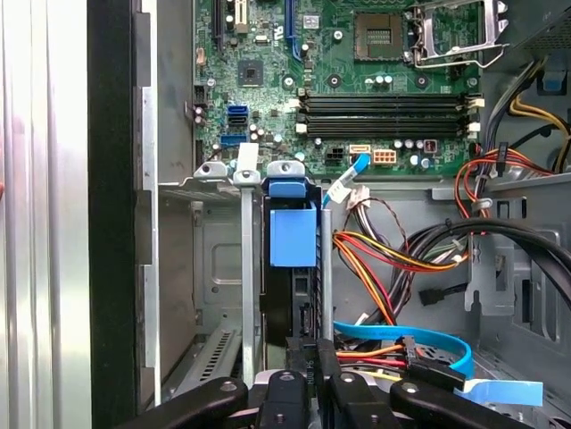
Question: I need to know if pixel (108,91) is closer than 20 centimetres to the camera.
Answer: yes

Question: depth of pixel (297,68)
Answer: 30.3 centimetres

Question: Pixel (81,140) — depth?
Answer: 32.0 centimetres

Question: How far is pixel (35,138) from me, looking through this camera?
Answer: 31.9 centimetres

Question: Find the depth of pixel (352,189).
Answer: 30.9 centimetres

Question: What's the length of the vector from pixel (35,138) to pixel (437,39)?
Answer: 37.0 centimetres

